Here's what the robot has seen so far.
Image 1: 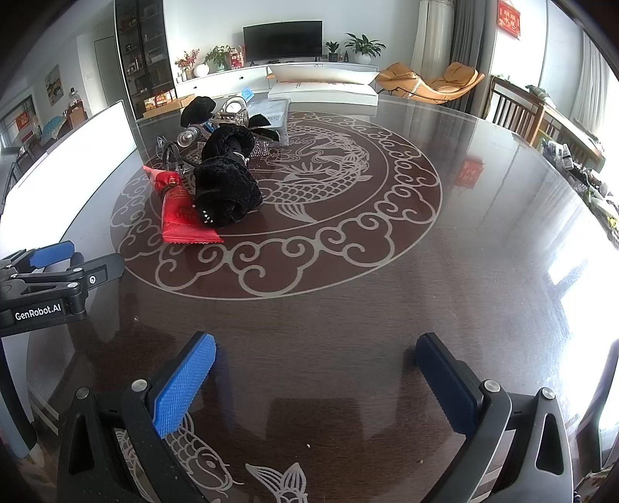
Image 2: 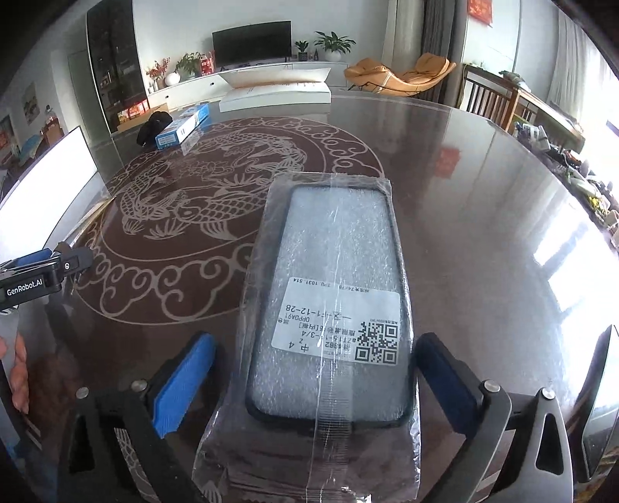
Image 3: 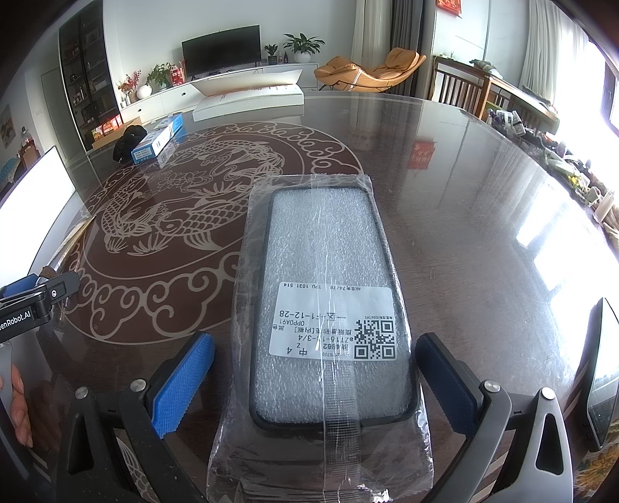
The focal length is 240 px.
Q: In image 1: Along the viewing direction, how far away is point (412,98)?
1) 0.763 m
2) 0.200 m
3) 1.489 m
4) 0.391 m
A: 3
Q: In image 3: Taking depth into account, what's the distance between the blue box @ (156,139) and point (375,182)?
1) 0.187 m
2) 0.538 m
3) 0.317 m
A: 3
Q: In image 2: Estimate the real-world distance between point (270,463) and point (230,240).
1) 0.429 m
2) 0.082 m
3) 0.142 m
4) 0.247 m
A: 3
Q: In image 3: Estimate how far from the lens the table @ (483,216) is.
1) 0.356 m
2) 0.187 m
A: 2
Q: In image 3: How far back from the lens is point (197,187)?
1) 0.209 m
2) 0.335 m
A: 1
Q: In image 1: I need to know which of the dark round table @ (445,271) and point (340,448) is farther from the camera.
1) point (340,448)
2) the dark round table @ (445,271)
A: 2
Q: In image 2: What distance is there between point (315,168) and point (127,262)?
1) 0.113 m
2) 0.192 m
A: 2
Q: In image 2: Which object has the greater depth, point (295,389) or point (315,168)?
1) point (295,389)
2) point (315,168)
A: 2
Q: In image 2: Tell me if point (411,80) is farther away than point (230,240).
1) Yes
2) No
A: 1
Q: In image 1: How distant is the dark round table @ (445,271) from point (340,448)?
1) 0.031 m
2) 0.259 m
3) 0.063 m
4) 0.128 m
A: 4
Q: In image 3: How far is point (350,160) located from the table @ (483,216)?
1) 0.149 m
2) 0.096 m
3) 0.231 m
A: 1
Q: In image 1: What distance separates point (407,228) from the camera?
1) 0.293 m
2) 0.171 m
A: 2
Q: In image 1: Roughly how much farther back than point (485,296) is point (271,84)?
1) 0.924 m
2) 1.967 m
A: 2
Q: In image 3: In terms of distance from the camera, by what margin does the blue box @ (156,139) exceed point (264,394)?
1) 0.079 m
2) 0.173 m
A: 2
